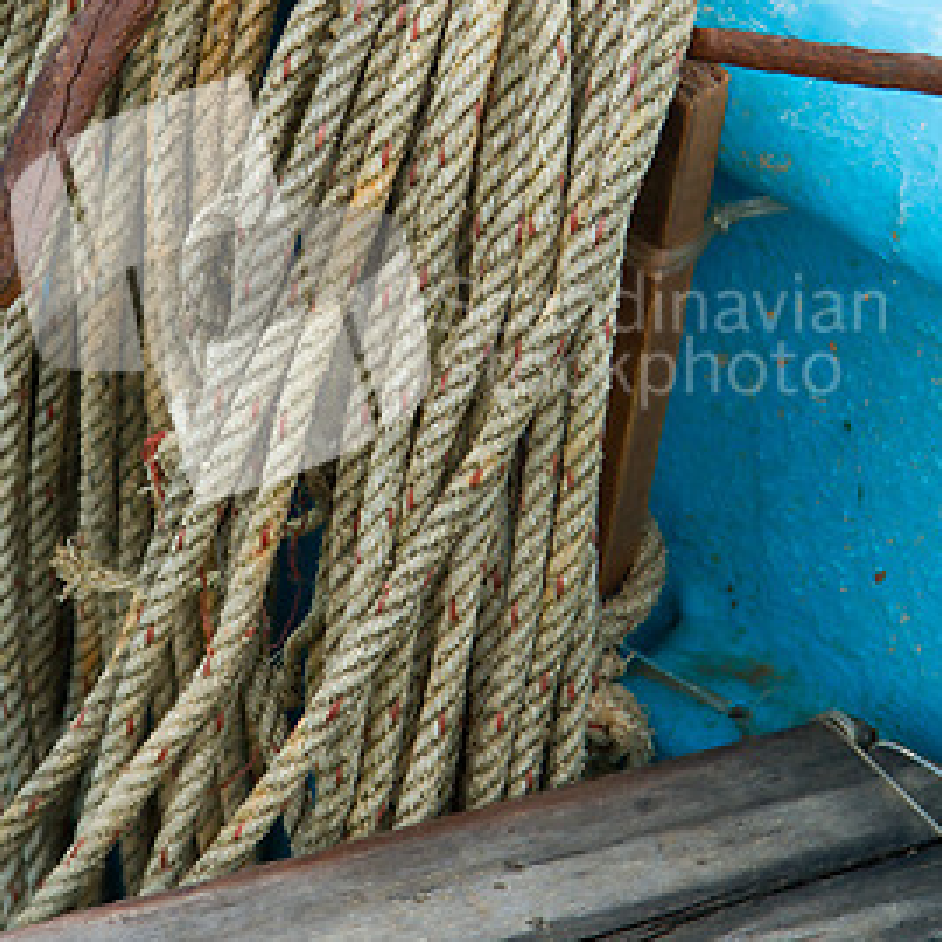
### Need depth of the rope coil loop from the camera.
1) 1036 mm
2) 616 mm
1

